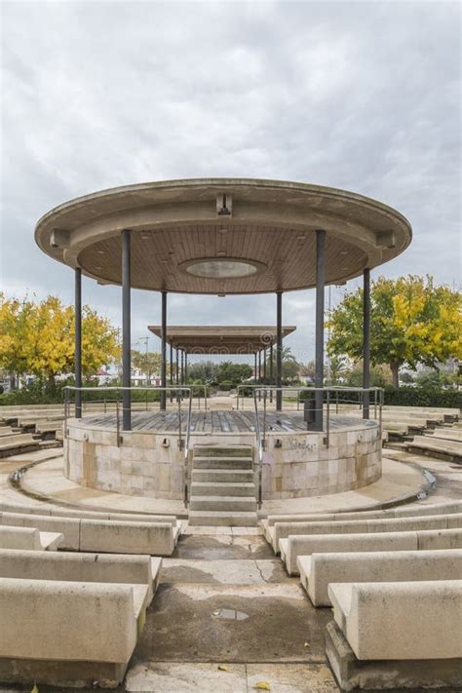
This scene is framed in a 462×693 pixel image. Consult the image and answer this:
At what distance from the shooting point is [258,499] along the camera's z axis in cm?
851

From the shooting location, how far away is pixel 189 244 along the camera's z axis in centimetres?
1245

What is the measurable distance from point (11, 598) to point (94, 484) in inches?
289

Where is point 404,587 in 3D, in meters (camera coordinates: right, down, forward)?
(0.99, 1.38, 2.78)

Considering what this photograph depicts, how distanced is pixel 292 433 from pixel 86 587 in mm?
6748

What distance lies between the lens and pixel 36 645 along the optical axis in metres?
2.80

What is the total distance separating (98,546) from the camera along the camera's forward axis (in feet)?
16.7

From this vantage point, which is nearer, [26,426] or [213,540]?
[213,540]

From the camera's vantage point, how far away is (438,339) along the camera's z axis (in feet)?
78.9

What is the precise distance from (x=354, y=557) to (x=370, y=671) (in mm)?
861

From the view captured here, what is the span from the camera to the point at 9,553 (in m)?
3.48

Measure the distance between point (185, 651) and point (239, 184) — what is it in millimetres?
7709

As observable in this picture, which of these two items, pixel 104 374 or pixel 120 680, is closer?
pixel 120 680

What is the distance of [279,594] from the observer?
421 centimetres

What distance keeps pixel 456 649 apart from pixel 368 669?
1.69 feet

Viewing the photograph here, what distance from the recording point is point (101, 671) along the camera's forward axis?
2.87 meters

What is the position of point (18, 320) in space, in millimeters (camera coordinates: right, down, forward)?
(-11162, -1379, 25422)

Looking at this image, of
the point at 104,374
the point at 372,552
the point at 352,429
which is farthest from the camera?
the point at 104,374

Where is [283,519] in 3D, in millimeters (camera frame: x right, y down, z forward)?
(737, 2451, 6852)

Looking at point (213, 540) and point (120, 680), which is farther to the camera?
point (213, 540)

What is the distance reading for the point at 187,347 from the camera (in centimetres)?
3366

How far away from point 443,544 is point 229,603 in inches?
78.7

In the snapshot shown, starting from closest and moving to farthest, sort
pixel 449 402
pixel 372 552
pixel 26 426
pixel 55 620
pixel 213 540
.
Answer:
1. pixel 55 620
2. pixel 372 552
3. pixel 213 540
4. pixel 26 426
5. pixel 449 402
